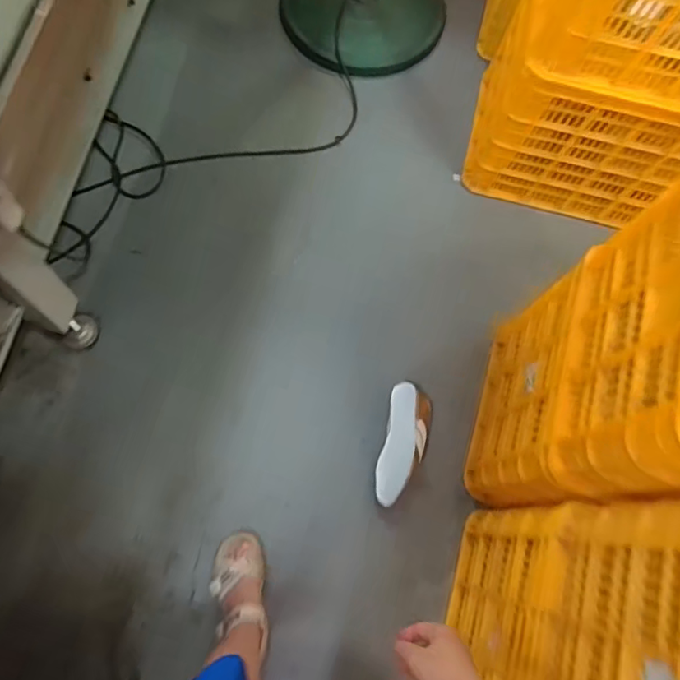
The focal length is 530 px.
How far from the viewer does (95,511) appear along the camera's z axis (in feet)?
3.486

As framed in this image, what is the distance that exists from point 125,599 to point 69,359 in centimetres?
52.7

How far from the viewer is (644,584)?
1.919ft

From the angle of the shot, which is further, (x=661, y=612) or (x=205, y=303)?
(x=205, y=303)

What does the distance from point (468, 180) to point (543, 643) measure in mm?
1098

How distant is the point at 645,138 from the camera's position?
3.880ft

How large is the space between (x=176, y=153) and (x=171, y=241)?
0.250m

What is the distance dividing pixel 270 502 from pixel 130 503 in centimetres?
30.2

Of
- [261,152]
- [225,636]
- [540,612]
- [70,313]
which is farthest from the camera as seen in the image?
[261,152]

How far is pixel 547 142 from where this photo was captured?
1.207 metres

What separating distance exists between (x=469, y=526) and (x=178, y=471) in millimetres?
624

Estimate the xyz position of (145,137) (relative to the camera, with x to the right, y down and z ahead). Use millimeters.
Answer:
(-509, -523, 1349)

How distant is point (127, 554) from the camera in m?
1.043

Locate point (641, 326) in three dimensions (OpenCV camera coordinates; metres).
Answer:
(0.380, -0.015, 0.714)

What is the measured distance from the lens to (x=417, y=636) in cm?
55.9

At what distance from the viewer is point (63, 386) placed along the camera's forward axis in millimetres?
1115

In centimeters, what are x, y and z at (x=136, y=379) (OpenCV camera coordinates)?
(-46.6, 9.1, 116.5)

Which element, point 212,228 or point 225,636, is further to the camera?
point 212,228

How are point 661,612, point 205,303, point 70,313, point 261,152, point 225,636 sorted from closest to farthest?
point 661,612, point 225,636, point 70,313, point 205,303, point 261,152

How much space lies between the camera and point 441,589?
1077 mm

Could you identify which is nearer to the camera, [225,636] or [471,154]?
[225,636]

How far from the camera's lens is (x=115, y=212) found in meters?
1.281

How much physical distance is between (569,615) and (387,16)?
1488 millimetres
